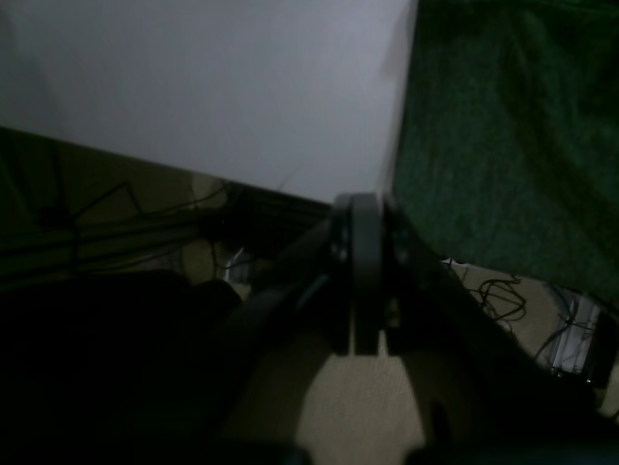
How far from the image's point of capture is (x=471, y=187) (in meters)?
0.17

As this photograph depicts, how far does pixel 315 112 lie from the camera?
190 millimetres

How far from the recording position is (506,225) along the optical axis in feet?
0.53

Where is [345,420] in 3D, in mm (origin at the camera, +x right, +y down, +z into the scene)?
(98, 507, 1011)

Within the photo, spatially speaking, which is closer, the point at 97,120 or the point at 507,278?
the point at 97,120

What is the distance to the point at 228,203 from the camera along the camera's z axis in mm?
956

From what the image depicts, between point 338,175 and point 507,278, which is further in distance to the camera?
point 507,278

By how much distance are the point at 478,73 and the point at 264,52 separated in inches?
4.12

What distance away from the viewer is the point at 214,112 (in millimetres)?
210

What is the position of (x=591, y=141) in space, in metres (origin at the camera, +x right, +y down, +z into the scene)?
(0.121, -0.039, 0.148)

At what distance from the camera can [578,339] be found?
74.8 centimetres

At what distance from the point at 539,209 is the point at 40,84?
0.941 feet

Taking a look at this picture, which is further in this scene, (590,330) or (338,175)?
(590,330)

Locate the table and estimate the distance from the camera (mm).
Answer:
(154, 73), 220 mm

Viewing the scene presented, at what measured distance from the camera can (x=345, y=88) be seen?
0.603 feet

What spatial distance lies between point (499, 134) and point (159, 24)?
0.610 ft

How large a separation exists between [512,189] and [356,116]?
8.1cm

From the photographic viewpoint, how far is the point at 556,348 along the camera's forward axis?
778 mm
